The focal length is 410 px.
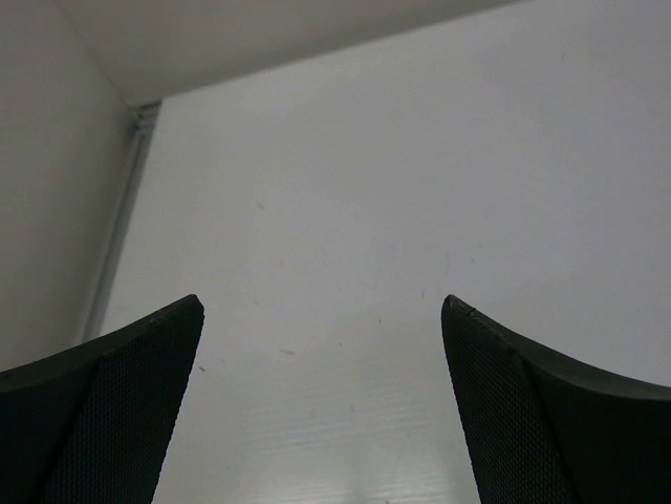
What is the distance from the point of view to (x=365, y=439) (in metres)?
0.258

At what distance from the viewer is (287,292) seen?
0.334 m

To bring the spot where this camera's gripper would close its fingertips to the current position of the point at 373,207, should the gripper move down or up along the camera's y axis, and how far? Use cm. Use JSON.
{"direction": "up", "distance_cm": 6.0}

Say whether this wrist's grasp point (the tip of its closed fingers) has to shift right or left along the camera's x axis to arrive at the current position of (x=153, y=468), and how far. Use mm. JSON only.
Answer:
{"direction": "left", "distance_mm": 43}

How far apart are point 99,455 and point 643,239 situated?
13.78 inches

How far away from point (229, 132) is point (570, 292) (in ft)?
1.269

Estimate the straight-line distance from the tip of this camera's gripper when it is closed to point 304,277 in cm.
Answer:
19.1

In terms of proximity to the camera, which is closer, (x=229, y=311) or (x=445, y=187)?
(x=229, y=311)

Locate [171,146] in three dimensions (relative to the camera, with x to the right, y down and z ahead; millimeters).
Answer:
(-196, -130, 488)

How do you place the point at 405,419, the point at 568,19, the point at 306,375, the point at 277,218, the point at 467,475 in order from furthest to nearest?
the point at 568,19, the point at 277,218, the point at 306,375, the point at 405,419, the point at 467,475

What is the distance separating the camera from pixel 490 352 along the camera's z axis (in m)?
0.100

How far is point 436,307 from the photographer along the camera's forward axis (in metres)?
0.300

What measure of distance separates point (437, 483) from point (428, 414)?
0.128 ft

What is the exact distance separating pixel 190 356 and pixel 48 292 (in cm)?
34.9

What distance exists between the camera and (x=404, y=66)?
48.5 centimetres

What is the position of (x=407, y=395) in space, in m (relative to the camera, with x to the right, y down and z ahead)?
(0.047, 0.091, 0.269)

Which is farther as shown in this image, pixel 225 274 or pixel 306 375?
pixel 225 274

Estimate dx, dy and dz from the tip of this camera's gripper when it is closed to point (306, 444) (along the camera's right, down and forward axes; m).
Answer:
(-0.013, 0.105, 0.114)

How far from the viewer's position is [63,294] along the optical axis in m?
0.411

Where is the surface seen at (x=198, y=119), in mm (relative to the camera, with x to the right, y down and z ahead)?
(-170, -170, 511)

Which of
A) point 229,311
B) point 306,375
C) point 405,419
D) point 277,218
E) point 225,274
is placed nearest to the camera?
point 405,419

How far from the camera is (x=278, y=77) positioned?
1.736ft

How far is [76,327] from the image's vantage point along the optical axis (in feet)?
1.337

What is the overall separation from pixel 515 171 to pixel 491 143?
4.3cm

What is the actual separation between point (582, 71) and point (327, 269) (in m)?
0.336

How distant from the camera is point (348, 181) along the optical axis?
1.291 feet

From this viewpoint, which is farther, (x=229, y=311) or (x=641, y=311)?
(x=229, y=311)
